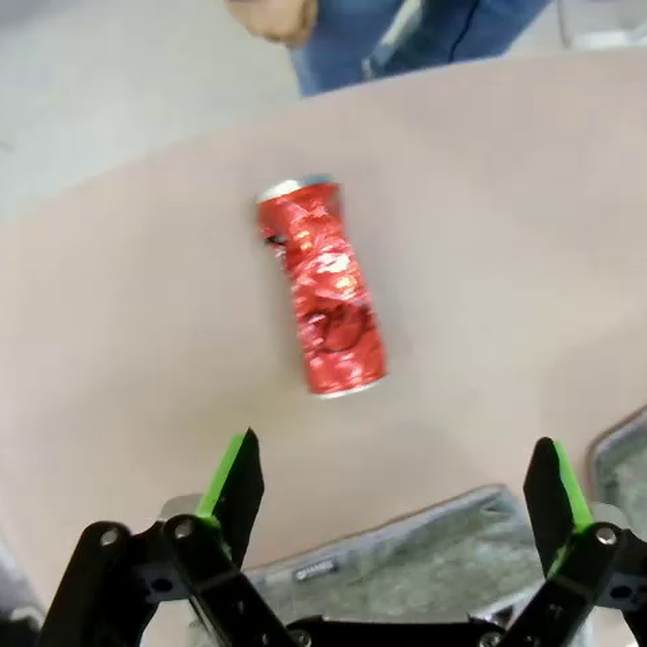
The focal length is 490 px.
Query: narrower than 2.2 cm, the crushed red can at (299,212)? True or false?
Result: false
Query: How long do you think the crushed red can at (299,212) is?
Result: 13.0 cm
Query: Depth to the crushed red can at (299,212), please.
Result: 27.2 cm
